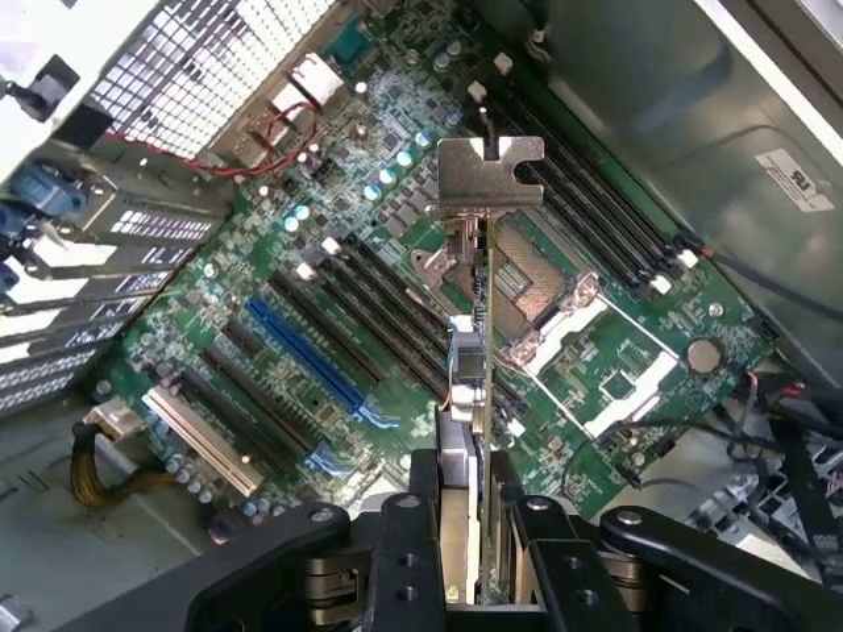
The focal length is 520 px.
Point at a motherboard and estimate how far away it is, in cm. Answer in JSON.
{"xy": [294, 345], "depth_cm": 30.3}
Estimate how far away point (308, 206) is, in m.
0.301
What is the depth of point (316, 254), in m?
0.287
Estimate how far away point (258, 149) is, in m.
0.283
